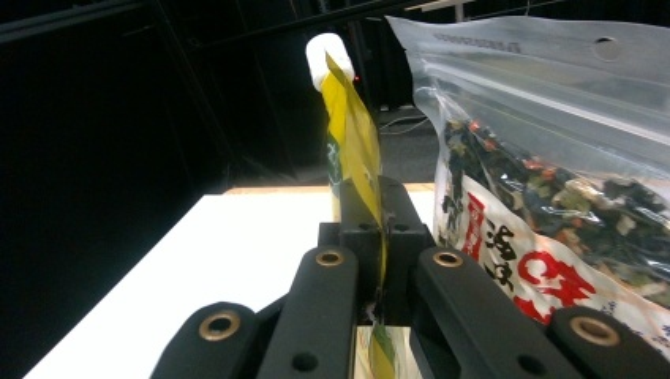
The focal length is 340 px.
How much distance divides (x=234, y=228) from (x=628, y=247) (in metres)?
0.467

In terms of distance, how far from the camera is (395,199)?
97mm

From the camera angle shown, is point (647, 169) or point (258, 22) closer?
point (647, 169)

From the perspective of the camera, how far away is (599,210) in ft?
0.360

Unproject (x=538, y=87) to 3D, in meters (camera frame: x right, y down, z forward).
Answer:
(0.072, -0.036, 0.121)

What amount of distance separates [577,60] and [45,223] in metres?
1.160

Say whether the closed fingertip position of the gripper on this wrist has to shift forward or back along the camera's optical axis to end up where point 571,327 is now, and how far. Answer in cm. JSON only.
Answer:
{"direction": "back", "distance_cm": 5.7}

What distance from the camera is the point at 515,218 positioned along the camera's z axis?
14.1 cm

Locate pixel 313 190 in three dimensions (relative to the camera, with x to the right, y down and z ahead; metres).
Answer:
(-0.032, 0.002, 0.535)

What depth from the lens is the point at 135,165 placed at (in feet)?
3.832

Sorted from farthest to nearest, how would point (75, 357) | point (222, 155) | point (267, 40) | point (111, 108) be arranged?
1. point (222, 155)
2. point (267, 40)
3. point (111, 108)
4. point (75, 357)

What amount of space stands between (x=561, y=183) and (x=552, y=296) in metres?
0.049

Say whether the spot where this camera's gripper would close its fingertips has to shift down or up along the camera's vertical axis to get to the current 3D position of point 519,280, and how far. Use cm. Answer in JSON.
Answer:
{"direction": "down", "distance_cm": 3.4}

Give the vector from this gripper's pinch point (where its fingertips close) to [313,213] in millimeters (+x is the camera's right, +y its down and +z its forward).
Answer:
(-38, 29, 371)

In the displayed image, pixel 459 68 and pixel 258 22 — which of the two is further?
pixel 258 22

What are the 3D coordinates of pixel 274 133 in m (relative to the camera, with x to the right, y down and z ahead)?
(-0.276, -0.255, 1.577)

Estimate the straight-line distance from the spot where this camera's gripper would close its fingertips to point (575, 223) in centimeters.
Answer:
7.5

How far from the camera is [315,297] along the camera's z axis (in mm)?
61

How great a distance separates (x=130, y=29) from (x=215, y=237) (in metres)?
1.043

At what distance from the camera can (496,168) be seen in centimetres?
14.7

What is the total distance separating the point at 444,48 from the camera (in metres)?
0.153

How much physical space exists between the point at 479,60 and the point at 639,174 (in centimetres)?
7.0

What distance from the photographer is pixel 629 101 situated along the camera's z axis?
0.316ft

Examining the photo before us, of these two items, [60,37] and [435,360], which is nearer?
[435,360]

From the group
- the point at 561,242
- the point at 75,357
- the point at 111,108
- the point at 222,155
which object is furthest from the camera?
the point at 222,155

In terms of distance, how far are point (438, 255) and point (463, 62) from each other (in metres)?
0.108

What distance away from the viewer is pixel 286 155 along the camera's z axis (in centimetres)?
164.1
